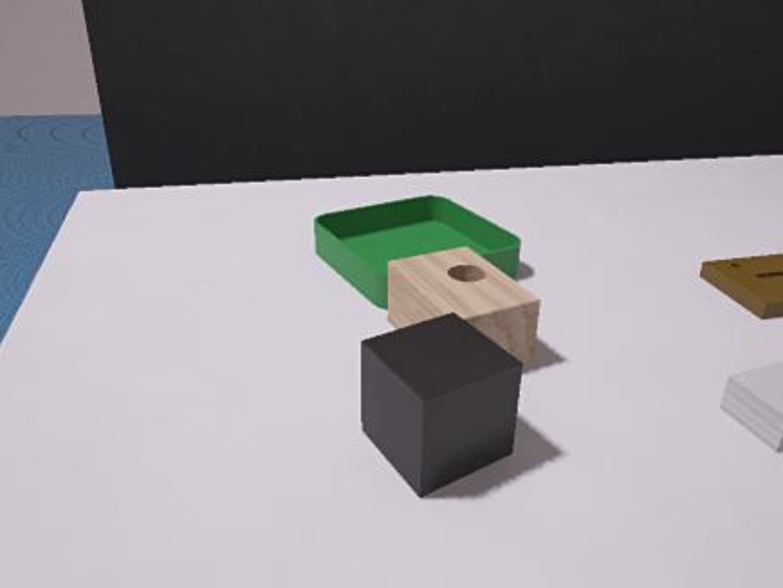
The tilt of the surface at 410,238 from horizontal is 0°.
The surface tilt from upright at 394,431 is 0°.
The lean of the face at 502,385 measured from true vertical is 0°.
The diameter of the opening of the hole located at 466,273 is 2 cm.
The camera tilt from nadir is 62°.
